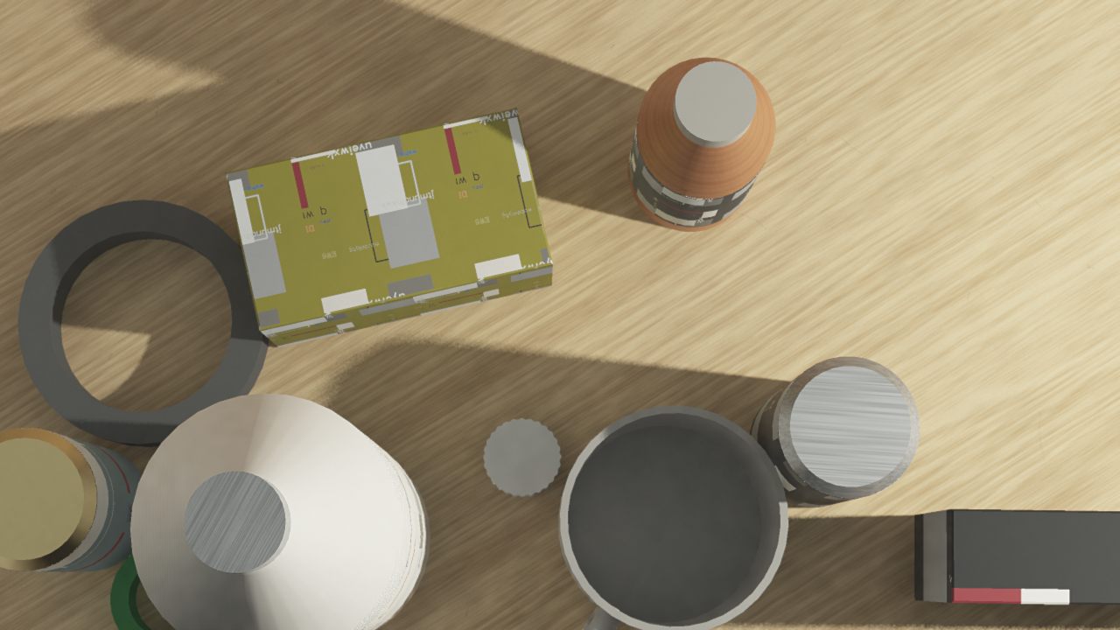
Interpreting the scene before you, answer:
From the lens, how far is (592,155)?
1.039 metres

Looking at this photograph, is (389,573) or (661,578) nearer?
(389,573)

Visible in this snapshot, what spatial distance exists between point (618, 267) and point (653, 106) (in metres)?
0.126

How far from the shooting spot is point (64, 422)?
1024 millimetres

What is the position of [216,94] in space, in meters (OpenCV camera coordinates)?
(-0.148, -0.095, 1.040)

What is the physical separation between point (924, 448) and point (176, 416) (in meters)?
0.316

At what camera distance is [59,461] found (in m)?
0.889

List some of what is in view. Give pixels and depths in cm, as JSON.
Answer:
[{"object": "bottle", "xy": [276, 521], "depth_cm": 71.1}]

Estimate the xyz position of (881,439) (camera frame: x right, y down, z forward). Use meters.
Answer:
(0.119, 0.046, 0.892)

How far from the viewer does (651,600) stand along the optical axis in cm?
101.4

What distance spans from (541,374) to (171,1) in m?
0.228

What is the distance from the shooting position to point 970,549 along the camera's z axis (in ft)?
3.048

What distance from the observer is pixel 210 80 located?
104.1cm

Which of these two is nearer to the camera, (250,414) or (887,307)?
(250,414)

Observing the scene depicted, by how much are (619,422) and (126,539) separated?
20.8cm

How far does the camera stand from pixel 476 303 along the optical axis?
103.1 centimetres

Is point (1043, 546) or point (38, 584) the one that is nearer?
point (1043, 546)

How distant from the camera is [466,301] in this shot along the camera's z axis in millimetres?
1017
